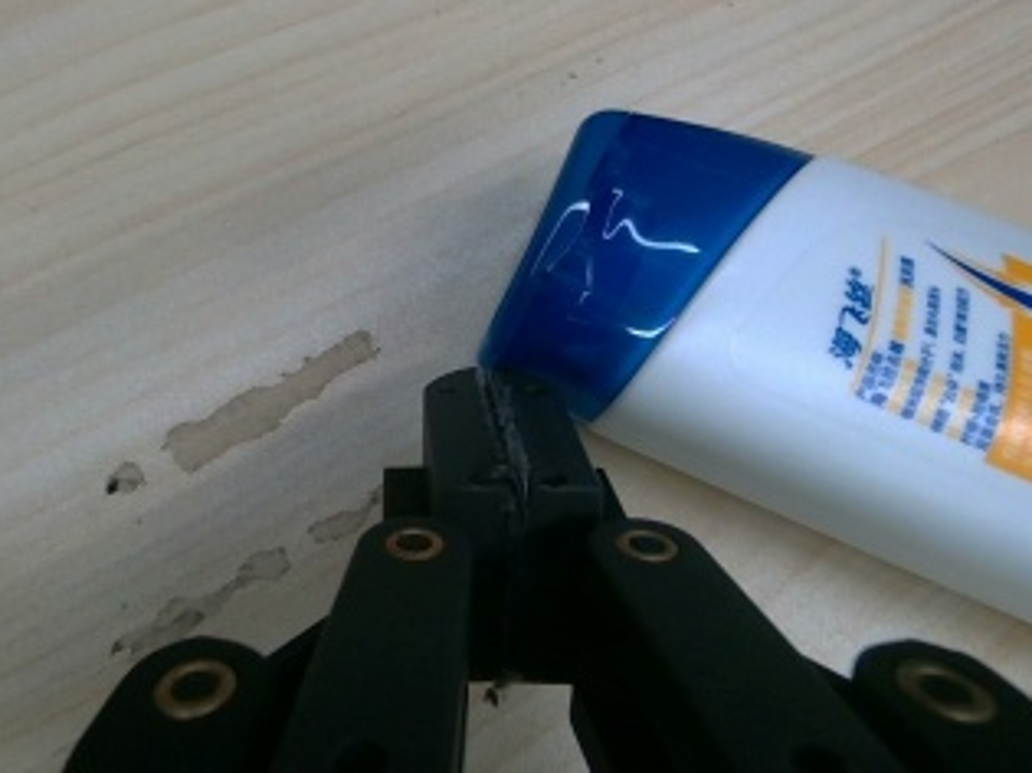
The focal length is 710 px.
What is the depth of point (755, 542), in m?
0.119
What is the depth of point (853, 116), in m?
0.143
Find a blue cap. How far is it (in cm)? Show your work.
Pixel: (666, 181)
Edge pixels: (556, 189), (688, 296)
Span in pixels = sqrt((688 - 556)^2 + (296 - 189)^2) = 170 px
Actual span: about 2.5 cm
Distance from the camera = focal length * actual span / span in pixels = 710 * 2.5 / 170 = 10.4 cm
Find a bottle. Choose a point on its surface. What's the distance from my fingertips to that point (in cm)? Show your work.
Where the fingertips would meet: at (483, 427), depth: about 11.4 cm
Bottle: at (830, 339), depth: about 9.8 cm
Ahead = object depth - fingertip depth = 9.8 - 11.4 = -1.6 cm
Right of the fingertips: about 4.7 cm
Down from the fingertips: about -1.3 cm
Distance = sqrt(ahead^2 + right^2 + down^2) = sqrt((-1.6)^2 + 4.7^2 + (-1.3)^2) = 5.1 cm
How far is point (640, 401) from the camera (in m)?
0.106
